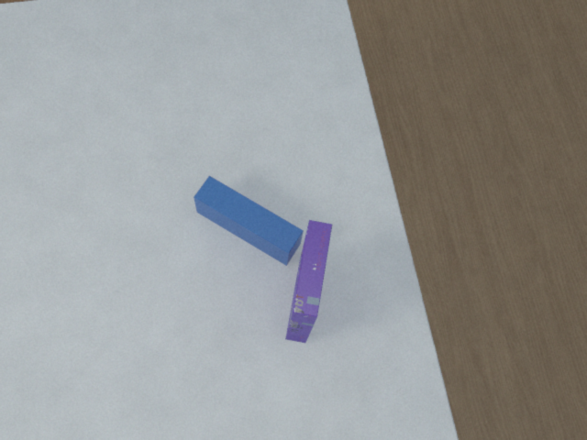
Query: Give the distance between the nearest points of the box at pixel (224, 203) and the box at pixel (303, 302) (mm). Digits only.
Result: 10
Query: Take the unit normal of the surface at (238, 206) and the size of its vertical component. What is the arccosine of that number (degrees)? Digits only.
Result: 0
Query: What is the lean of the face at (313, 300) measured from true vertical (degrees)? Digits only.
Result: 90
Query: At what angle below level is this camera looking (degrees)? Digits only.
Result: 69
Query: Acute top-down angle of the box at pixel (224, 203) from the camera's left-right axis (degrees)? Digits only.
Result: 31
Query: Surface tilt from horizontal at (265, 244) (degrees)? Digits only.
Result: 89
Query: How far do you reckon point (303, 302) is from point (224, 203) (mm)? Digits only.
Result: 194
